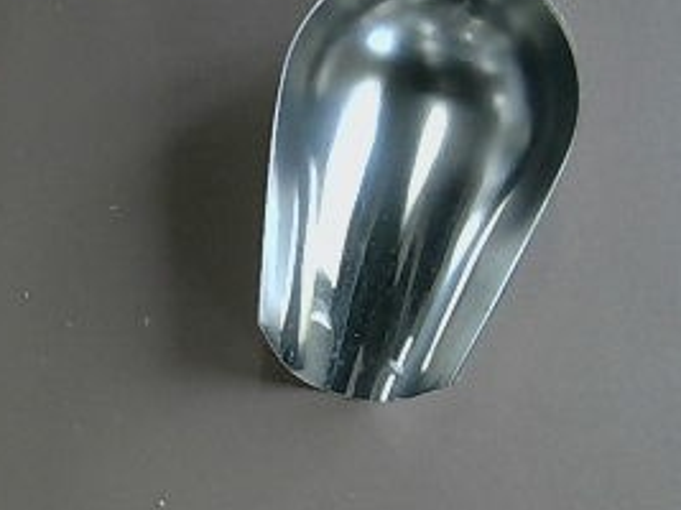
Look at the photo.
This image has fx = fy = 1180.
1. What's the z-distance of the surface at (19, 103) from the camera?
Looks like 419 millimeters.
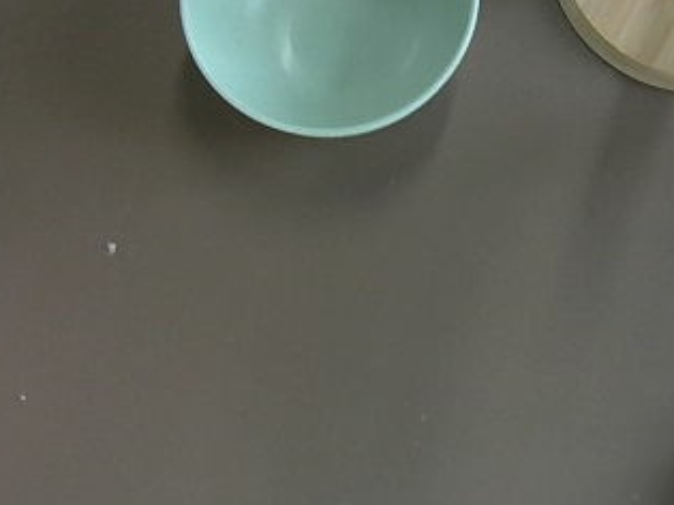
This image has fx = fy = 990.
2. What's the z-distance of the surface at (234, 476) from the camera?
Looks like 479 millimeters.
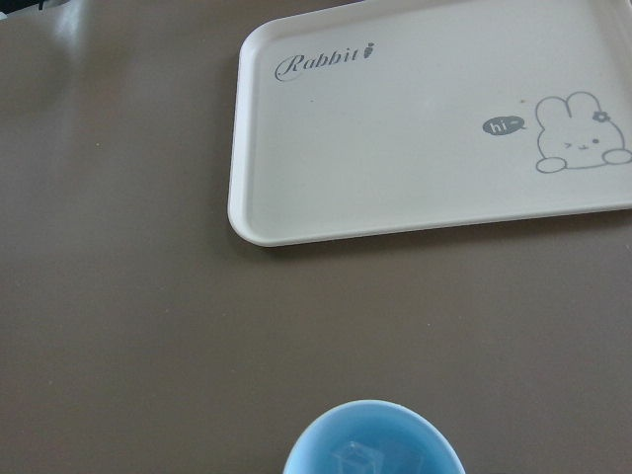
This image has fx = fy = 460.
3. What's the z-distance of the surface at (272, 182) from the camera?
Looks like 352 millimeters.
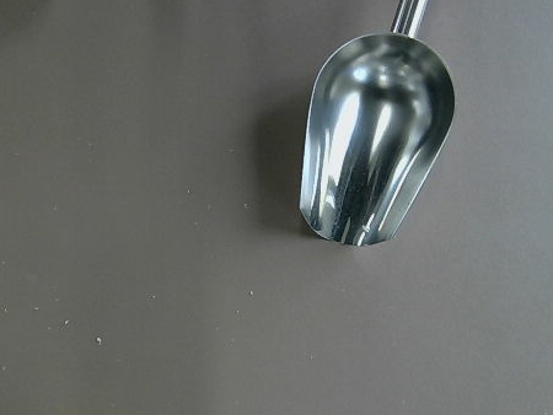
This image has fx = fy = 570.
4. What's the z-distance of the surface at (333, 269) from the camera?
Looks like 411 millimeters.
